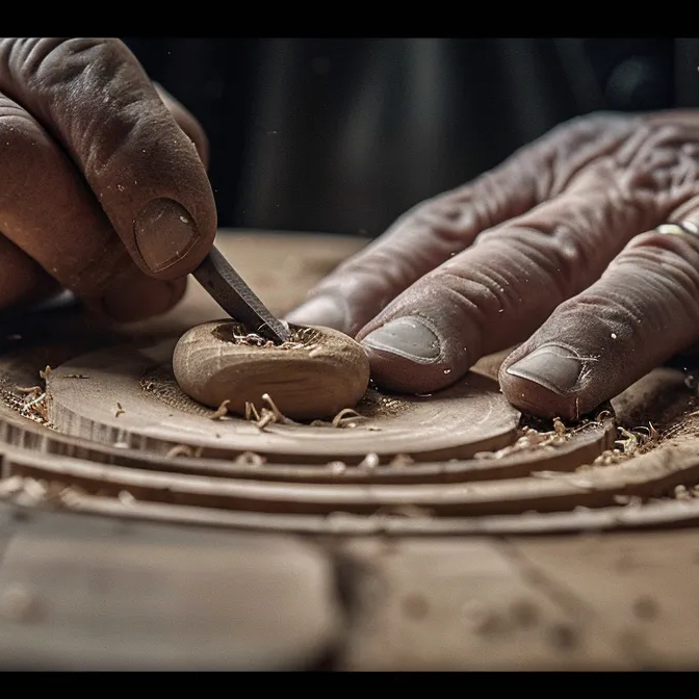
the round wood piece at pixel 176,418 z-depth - 34.9 cm.
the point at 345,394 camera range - 35.7 cm.
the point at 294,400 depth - 35.3 cm.
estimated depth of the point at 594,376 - 36.3 cm.
